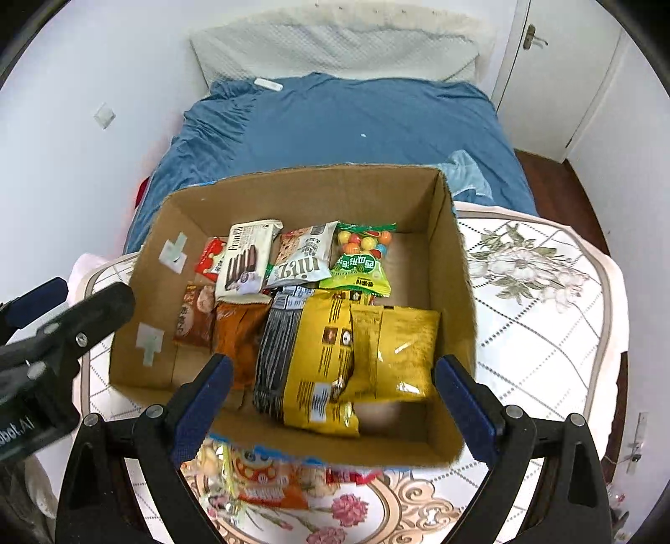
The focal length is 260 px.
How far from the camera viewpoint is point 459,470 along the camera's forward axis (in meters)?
0.210

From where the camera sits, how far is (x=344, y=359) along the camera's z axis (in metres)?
0.236

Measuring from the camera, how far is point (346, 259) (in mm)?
293

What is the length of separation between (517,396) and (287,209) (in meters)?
0.335

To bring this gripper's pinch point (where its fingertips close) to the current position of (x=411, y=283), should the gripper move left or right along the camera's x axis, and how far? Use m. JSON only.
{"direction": "right", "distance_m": 0.087}

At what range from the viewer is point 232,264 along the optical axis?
0.308 m

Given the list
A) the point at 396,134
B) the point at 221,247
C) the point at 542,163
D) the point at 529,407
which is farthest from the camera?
the point at 542,163

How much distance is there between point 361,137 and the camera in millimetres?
893

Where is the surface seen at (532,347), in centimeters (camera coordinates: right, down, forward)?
(20.5, 6.7, 20.6)

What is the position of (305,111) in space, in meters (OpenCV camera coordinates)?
(-0.134, -0.768, 0.970)

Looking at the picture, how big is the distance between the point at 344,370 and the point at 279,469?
140 millimetres

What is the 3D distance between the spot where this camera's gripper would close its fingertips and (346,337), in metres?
0.116

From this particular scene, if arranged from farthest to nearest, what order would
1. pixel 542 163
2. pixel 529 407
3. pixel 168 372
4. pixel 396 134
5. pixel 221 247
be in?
pixel 542 163 → pixel 396 134 → pixel 221 247 → pixel 168 372 → pixel 529 407

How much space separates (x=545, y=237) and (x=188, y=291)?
1.718 ft

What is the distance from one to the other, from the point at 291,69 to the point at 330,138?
59.8cm

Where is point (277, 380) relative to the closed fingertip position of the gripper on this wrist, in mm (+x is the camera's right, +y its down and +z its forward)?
(-59, 61, 115)

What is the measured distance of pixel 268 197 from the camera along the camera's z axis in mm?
287

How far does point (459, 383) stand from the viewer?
84mm

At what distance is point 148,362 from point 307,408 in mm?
216

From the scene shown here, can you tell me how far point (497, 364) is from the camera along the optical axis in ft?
0.710

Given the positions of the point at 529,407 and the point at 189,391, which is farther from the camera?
the point at 529,407

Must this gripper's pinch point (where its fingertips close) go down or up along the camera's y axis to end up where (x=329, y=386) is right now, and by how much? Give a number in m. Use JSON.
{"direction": "down", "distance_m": 0.059}

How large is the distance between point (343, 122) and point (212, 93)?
780 mm

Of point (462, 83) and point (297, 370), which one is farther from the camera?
point (462, 83)

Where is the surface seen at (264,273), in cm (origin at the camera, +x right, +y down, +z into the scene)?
(-8.2, -1.1, 29.5)

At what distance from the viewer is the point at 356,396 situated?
0.221 m

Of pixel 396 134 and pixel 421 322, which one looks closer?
pixel 421 322
